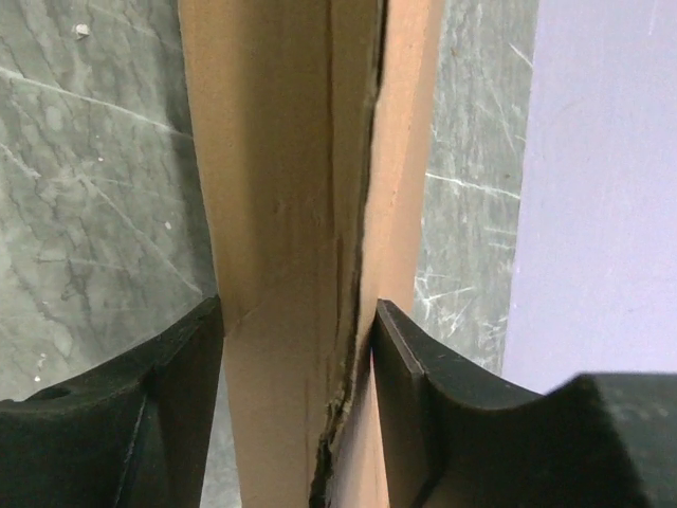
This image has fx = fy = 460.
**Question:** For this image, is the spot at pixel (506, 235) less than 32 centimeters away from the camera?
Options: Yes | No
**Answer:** No

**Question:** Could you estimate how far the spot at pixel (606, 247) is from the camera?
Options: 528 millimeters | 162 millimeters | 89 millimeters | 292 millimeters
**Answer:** 528 millimeters

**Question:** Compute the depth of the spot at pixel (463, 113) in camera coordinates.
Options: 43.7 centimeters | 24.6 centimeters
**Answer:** 43.7 centimeters

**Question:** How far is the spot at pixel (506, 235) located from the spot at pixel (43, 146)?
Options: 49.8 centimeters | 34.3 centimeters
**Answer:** 49.8 centimeters

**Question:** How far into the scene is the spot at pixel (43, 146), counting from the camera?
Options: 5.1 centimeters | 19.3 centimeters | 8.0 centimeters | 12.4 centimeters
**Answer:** 19.3 centimeters

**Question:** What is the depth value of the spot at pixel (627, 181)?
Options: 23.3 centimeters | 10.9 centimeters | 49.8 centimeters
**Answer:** 49.8 centimeters

